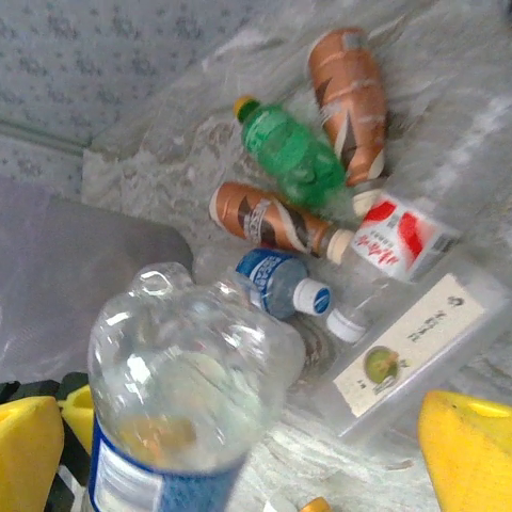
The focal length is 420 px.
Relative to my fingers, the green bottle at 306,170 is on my right.
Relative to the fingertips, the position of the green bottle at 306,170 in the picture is higher.
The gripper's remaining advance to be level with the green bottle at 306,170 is 12.1 inches.
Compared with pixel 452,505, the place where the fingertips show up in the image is higher.
